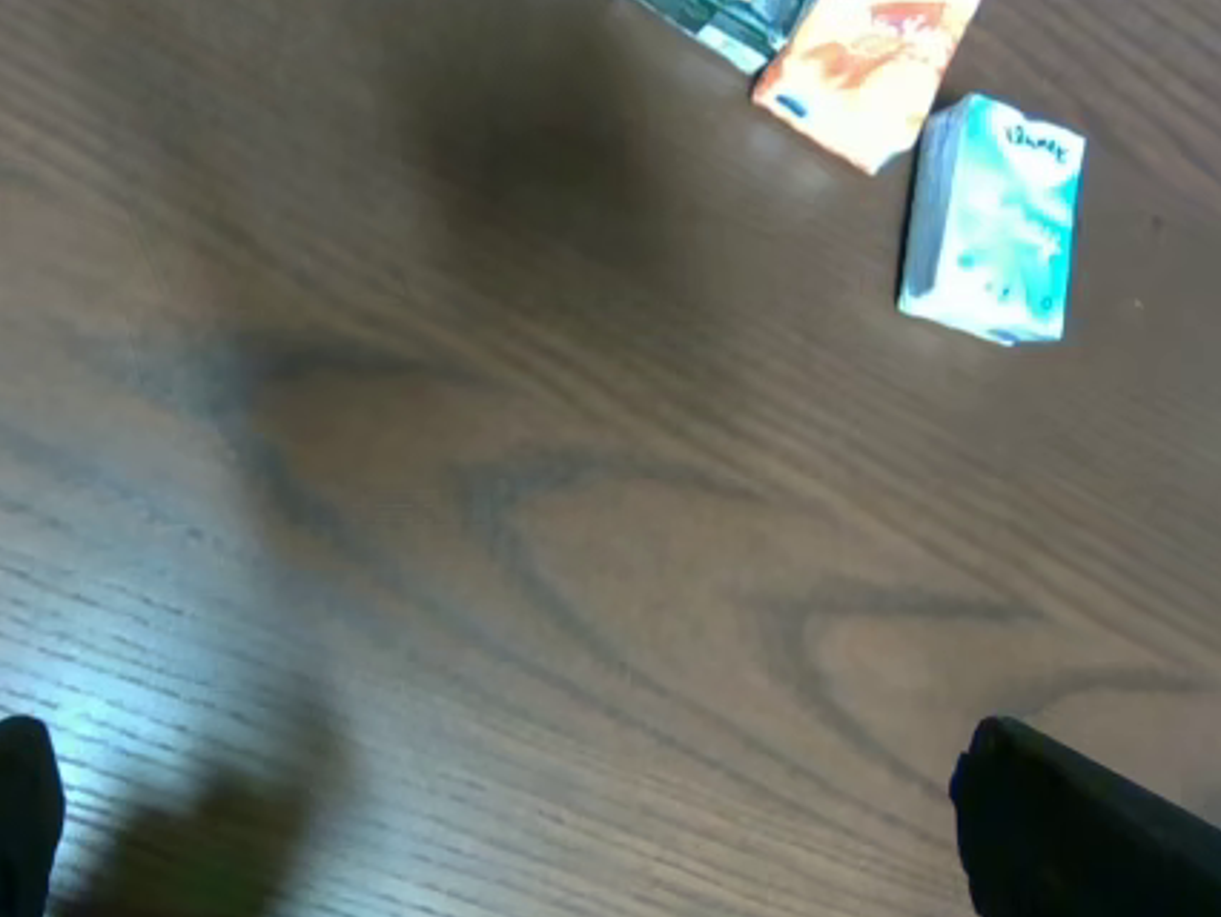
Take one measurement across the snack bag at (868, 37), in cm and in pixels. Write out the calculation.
True span ~ 5.1 cm
Endpoints: (810, 4), (939, 79)
Span in pixels = sqrt((939 - 810)**2 + (79 - 4)**2) = 149 px
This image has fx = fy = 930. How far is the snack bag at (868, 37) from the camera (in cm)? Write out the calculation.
Depth = focal length * true span / span in pixels = 930 * 5.1 / 149 = 31.8 cm
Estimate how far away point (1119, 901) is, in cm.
6.9
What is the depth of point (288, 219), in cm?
27.5
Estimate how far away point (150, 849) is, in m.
0.255
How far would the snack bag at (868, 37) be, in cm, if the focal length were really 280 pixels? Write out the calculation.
Depth = focal length * true span / span in pixels = 280 * 5.1 / 149 = 9.6 cm
